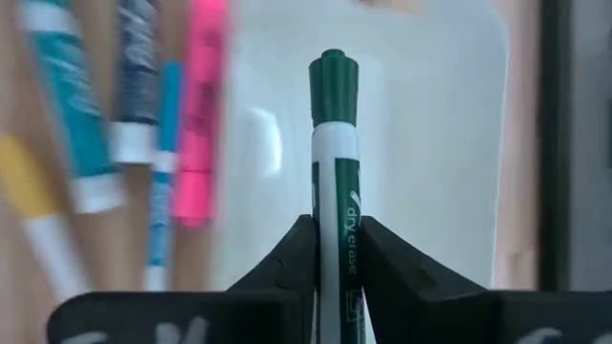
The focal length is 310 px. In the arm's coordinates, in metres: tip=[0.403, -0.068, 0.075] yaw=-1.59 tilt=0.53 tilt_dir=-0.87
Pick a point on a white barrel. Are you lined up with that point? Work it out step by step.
White barrel: pixel (335, 143)
Going straight down, the gripper lands at: (268, 201)
Offset right in the picture ≈ -0.006 m, after correcting for the viewing angle (in raw pixels, the point is right of the landing spot)
Offset up in the picture ≈ 0.028 m
Picture right, in the arm's axes = (cos(yaw), sin(yaw)) = (cos(-1.59), sin(-1.59)) = (-0.019, -1.000)
Picture up, in the arm's axes = (-sin(yaw), cos(yaw)) = (1.000, -0.019)
Move = offset right * picture right + offset up * picture up = -0.006 * (-0.019, -1.000) + 0.028 * (1.000, -0.019) = (0.028, 0.005) m
Target = tip + move = (0.403, -0.068) + (0.028, 0.005) = (0.431, -0.063) m
Length of the move = sqrt(0.028^2 + 0.005^2) = 0.028 m
Lined up (within 0.02 m)? 0.028 >= 0.02, so no
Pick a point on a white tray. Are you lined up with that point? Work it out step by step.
White tray: pixel (439, 143)
Going straight down, the gripper lands at: (268, 201)
Offset right in the picture ≈ 0.139 m
Offset up in the picture ≈ 0.039 m
Picture right, in the arm's axes = (cos(yaw), sin(yaw)) = (cos(-1.59), sin(-1.59)) = (-0.019, -1.000)
Picture up, in the arm's axes = (-sin(yaw), cos(yaw)) = (1.000, -0.019)
Move = offset right * picture right + offset up * picture up = 0.139 * (-0.019, -1.000) + 0.039 * (1.000, -0.019) = (0.036, -0.140) m
Target = tip + move = (0.403, -0.068) + (0.036, -0.140) = (0.439, -0.208) m
Length of the move = sqrt(0.036^2 + (-0.140)^2) = 0.145 m
Lined up (within 0.02 m)? 0.145 >= 0.02, so no
